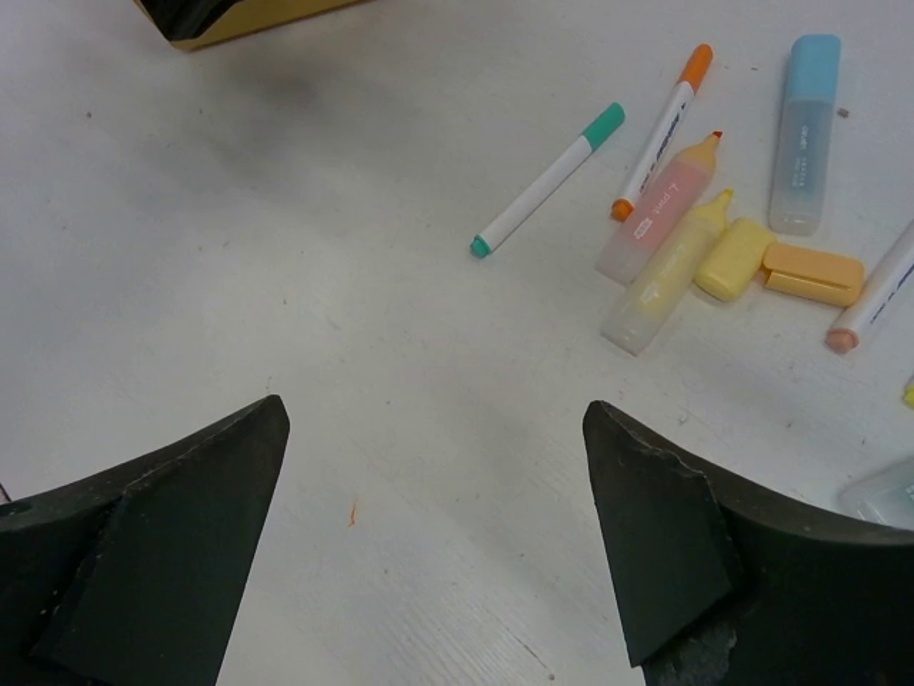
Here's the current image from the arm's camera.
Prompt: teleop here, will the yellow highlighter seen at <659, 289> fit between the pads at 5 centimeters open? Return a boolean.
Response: True

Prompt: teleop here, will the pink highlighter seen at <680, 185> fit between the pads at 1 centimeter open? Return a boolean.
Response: False

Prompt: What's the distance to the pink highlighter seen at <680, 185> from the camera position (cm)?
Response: Roughly 29.7 centimeters

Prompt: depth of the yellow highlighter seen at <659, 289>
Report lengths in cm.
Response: Roughly 28.1 centimeters

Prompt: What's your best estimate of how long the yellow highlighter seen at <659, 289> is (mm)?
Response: Roughly 103 millimeters

